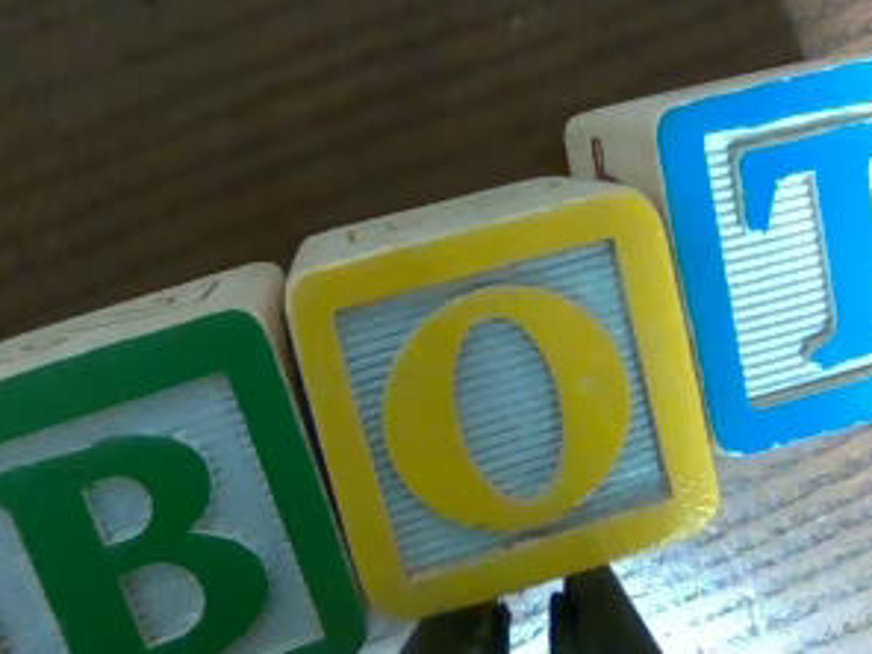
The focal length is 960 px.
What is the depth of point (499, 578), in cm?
7.7
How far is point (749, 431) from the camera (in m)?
0.080
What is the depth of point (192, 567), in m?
0.072
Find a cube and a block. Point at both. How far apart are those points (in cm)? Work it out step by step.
Cube: pixel (92, 493), depth ≈ 7.0 cm
Block: pixel (493, 349), depth ≈ 7.5 cm
Offset in the image plane ≈ 3.1 cm
Depth offset = 7.5 − 7.0 = 0.5 cm
Distance = √(offset in the image plane² + depth offset²) = √(3.1² + 0.5²) = 3.1 cm
